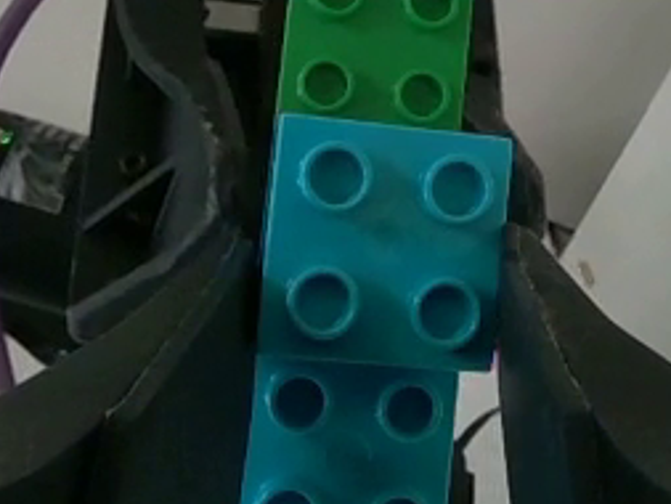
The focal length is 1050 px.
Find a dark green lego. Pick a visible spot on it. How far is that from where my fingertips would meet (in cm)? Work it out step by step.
Where the fingertips would meet: pixel (379, 252), depth ≈ 14.9 cm
Dark green lego: pixel (377, 27), depth ≈ 16.9 cm
Forward = object depth - fingertip depth = 16.9 - 14.9 = 2.0 cm
Right of the fingertips ≈ -0.1 cm
Down from the fingertips ≈ -3.3 cm
Straight-line distance = √(forward² + right² + down²) = √(2.0² + (-0.1)² + (-3.3)²) = 3.9 cm
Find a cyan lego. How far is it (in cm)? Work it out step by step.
Position in the image: (385, 213)
Opposite edges: (373, 361), (394, 128)
Span in pixels = √((394 - 373)² + (361 - 128)²) = 234 px
True span ≈ 3.1 cm
Depth = focal length · true span / span in pixels = 1050 · 3.1 / 234 = 13.9 cm
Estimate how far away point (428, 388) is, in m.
0.146
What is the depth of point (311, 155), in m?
0.140
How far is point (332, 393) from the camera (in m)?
0.145
